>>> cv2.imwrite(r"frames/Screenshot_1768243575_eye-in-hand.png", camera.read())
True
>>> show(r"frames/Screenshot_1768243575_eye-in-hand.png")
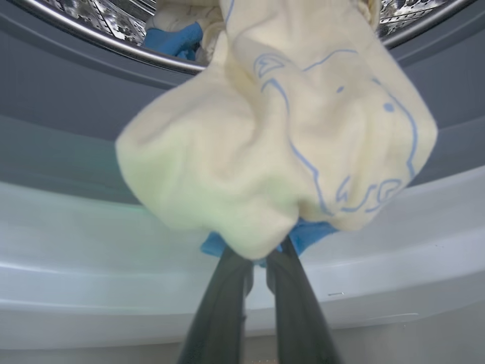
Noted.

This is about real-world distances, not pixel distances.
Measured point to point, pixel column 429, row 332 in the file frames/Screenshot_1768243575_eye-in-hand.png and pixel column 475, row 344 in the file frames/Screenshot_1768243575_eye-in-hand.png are eight centimetres apart.
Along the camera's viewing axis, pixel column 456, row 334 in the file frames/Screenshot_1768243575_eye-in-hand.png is thirty-four centimetres out.
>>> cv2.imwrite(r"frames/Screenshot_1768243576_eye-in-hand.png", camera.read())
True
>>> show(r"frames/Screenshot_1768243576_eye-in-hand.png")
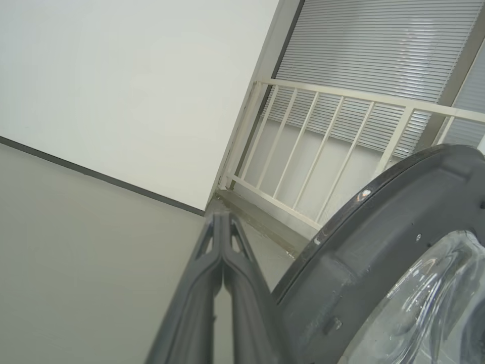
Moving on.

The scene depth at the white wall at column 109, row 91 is one hundred twenty centimetres.
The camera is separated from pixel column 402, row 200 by twenty-two centimetres.
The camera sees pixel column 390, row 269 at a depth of twenty-one centimetres.
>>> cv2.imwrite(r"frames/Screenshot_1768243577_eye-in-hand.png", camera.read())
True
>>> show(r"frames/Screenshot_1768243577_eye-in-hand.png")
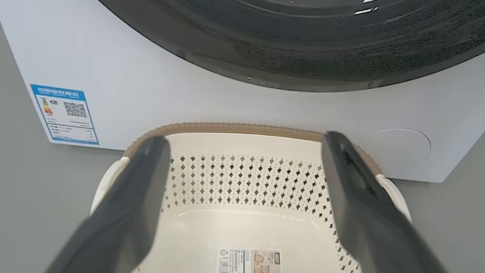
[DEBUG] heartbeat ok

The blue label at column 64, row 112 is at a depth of fifty centimetres.
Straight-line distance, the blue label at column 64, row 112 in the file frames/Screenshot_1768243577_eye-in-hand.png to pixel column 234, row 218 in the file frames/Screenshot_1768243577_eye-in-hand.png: twenty-six centimetres.
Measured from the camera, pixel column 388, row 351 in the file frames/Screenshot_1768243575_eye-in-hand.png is thirty-two centimetres away.
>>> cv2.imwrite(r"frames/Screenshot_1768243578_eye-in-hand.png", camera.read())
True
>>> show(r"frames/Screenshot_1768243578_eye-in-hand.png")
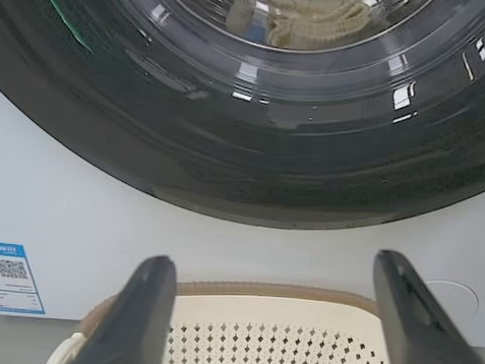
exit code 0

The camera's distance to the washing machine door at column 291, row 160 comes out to thirty-six centimetres.
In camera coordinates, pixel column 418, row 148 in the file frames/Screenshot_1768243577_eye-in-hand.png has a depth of fifty-two centimetres.
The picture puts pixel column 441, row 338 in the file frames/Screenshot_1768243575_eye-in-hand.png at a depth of thirty-three centimetres.
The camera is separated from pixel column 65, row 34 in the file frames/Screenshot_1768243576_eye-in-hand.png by one hundred nine centimetres.
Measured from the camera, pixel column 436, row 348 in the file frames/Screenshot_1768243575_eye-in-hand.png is thirty-three centimetres away.
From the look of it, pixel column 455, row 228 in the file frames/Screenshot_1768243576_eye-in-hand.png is twenty-five centimetres from the camera.
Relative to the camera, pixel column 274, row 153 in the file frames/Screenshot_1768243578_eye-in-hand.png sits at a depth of thirty-six centimetres.
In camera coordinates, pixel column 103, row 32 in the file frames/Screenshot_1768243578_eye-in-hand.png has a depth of thirty-three centimetres.
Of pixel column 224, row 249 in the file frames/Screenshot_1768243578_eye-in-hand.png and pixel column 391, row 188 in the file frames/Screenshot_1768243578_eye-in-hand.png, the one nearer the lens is pixel column 391, row 188 in the file frames/Screenshot_1768243578_eye-in-hand.png.
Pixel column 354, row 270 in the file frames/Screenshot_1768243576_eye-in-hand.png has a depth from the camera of twenty centimetres.
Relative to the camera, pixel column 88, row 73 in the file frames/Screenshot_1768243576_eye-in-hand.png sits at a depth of one hundred sixteen centimetres.
